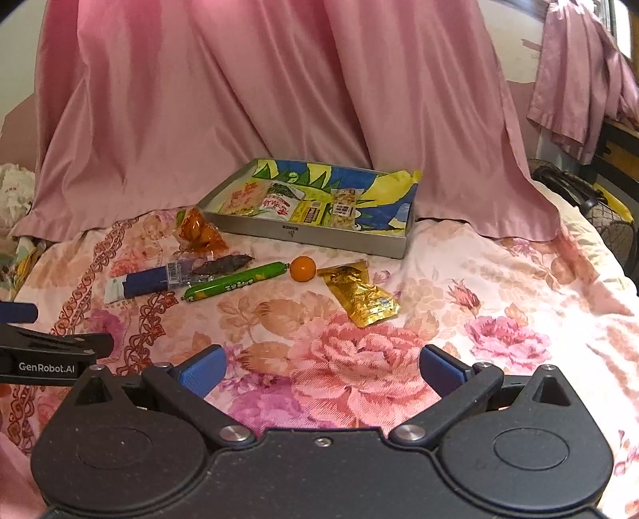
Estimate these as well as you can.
Measure the width of the orange ball from the image. ~36 mm
Need to know the nearer one: the tray or the green stick. The green stick
What's the camera's distance to the gold pouch? ~358 mm
